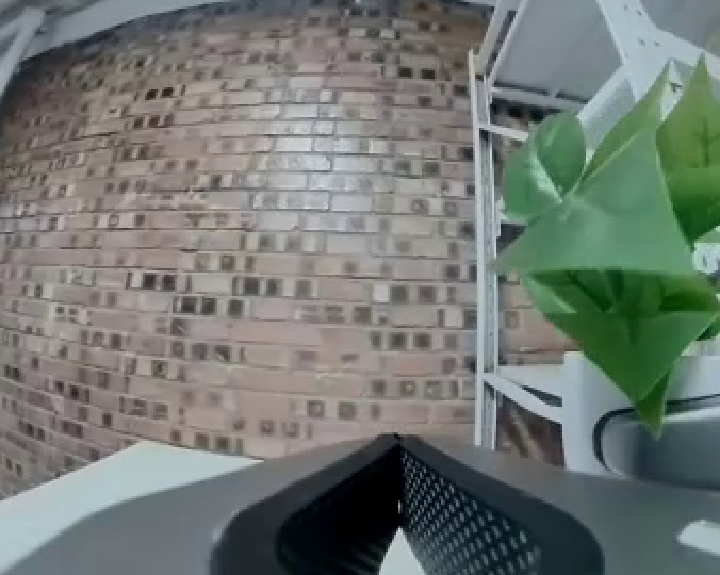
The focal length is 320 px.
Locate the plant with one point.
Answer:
(629, 228)

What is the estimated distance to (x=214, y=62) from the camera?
95.0 cm

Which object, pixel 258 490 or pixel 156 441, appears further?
pixel 156 441

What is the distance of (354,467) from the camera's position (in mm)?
85

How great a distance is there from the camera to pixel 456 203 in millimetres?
830

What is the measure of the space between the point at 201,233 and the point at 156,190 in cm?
22.8

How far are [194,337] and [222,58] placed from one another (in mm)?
932

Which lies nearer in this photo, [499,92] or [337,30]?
[499,92]

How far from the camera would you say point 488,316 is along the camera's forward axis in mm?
725

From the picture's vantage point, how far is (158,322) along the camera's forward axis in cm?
83.1

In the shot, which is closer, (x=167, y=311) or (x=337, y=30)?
(x=167, y=311)

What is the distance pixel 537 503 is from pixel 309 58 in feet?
3.943

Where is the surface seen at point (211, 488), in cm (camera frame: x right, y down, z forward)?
(-3.9, 5.1, 7.2)

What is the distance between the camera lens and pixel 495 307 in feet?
2.362

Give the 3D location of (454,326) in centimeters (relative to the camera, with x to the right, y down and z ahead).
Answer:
(23.8, 10.1, 78.4)

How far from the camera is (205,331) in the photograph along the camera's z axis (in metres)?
0.820

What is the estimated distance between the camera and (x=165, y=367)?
0.813 meters

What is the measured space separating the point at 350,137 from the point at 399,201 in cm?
24.4
